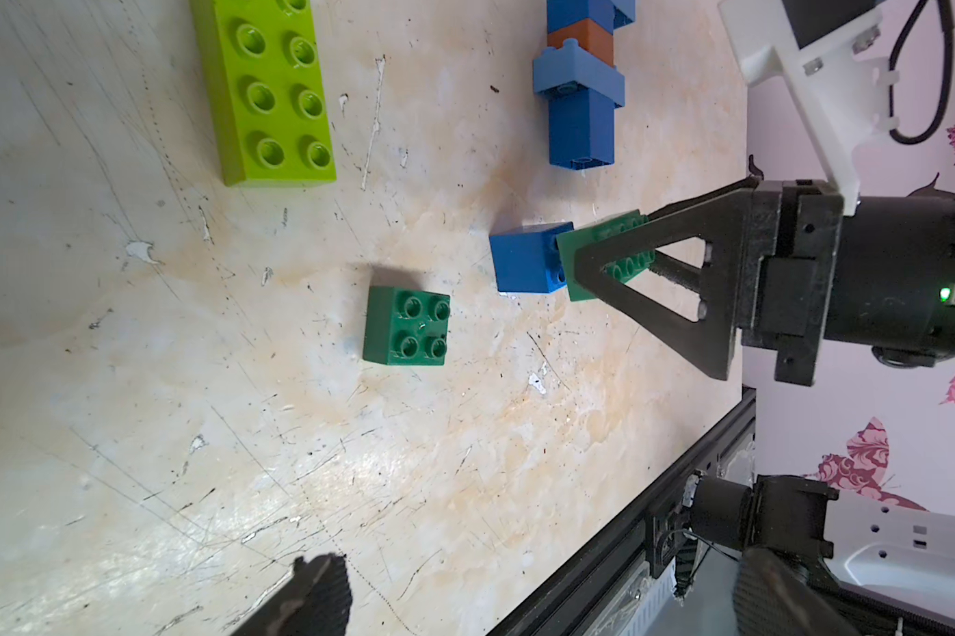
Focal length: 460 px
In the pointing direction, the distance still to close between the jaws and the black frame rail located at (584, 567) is 18cm.
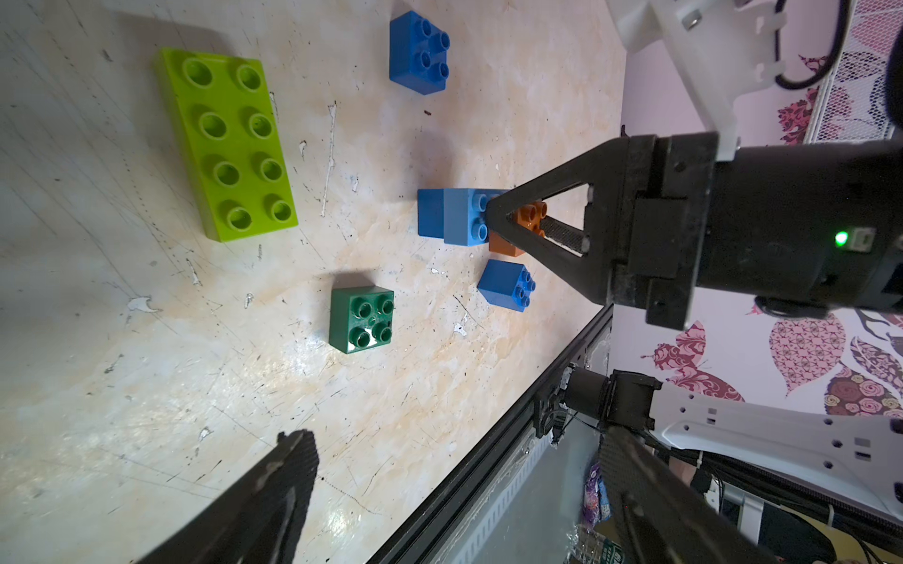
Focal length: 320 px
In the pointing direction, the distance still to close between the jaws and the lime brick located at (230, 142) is 7cm.
